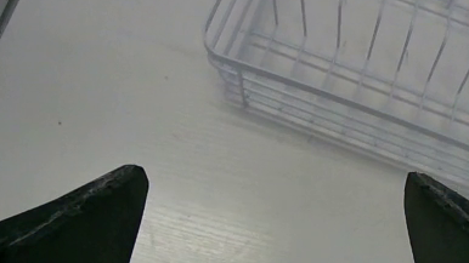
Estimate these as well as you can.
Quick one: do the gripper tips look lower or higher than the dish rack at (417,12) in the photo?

lower

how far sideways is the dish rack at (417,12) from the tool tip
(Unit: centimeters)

right by 13.1 centimeters

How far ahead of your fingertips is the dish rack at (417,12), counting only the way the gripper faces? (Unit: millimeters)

321 millimeters

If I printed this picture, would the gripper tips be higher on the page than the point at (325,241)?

yes

